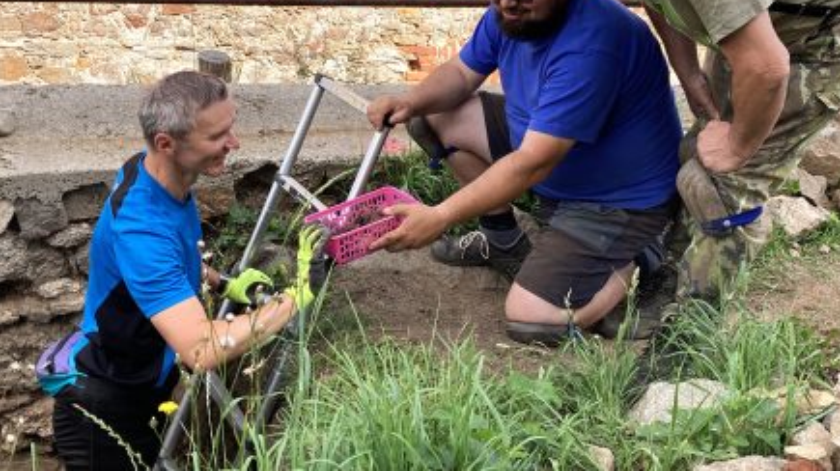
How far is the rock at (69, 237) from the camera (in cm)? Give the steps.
Endpoints: (51, 246), (90, 225)
Actual size ≈ 15.9 cm
Size in pixels = √((90 − 51)² + (246 − 225)²) = 44 px
Focal length ≈ 1020 px
Distance from the camera = focal length × actual size / size in pixels = 1020 × 15.9 / 44 = 368.6 cm
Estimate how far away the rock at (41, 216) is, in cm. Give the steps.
Endpoints: (15, 218), (68, 218)
Actual size ≈ 18.5 cm
Size in pixels = 68 − 15 = 53 px
Distance from the camera = focal length × actual size / size in pixels = 1020 × 18.5 / 53 = 356.0 cm
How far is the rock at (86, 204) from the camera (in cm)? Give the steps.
Endpoints: (62, 198), (105, 198)
Actual size ≈ 15.5 cm
Size in pixels = 105 − 62 = 43 px
Distance from the camera = focal length × actual size / size in pixels = 1020 × 15.5 / 43 = 367.7 cm
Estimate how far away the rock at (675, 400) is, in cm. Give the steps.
Endpoints: (632, 408), (728, 394)
Actual size ≈ 24.7 cm
Size in pixels = √((728 − 632)² + (408 − 394)²) = 97 px
Distance from the camera = focal length × actual size / size in pixels = 1020 × 24.7 / 97 = 259.7 cm
